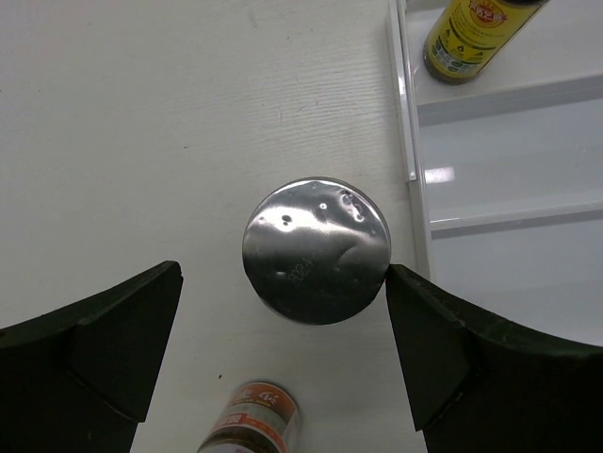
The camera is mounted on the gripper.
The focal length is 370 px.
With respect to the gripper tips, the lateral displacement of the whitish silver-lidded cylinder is 1.4 centimetres to the right.
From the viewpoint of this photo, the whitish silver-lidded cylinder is 13.8 centimetres away.
